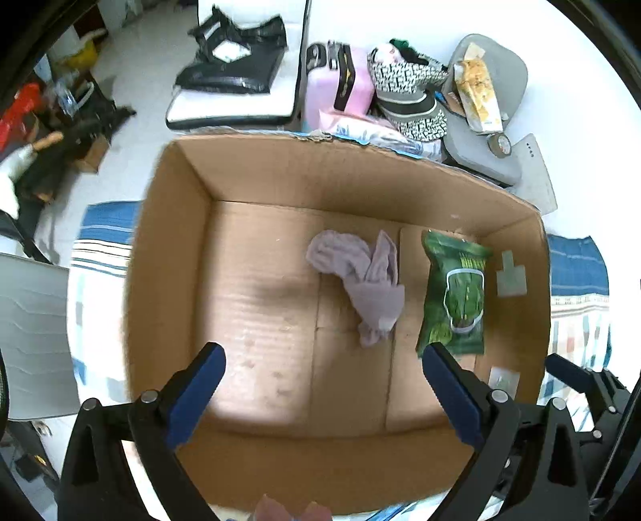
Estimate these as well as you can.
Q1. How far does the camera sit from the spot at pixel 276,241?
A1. Approximately 23.7 cm

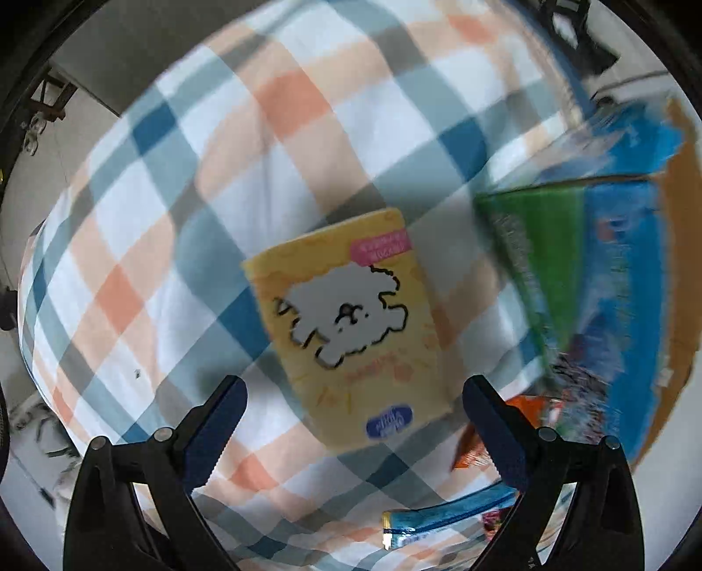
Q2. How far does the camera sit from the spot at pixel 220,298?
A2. Approximately 10.2 cm

